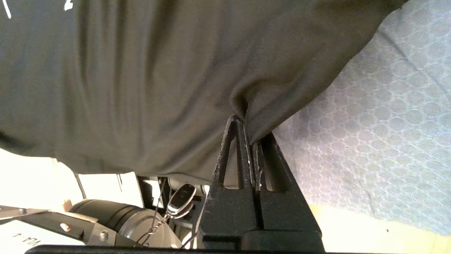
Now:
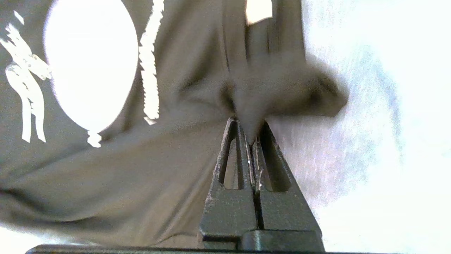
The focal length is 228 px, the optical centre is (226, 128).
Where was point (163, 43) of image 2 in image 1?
out of view
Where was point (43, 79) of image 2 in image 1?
out of view
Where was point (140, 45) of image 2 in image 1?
out of view
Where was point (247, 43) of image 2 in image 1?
out of view
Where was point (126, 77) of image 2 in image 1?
out of view
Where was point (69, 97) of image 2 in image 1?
out of view
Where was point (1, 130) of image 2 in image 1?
out of view
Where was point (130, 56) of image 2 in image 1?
out of view
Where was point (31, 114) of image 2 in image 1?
out of view
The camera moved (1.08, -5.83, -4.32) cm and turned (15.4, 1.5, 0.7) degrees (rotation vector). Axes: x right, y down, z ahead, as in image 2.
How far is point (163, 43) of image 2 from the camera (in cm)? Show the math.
Same point in image 1: out of view, so can't triangulate
Depth ≈ 16.6 cm
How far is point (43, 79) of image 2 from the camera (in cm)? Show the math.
Same point in image 1: out of view, so can't triangulate
Depth ≈ 21.5 cm
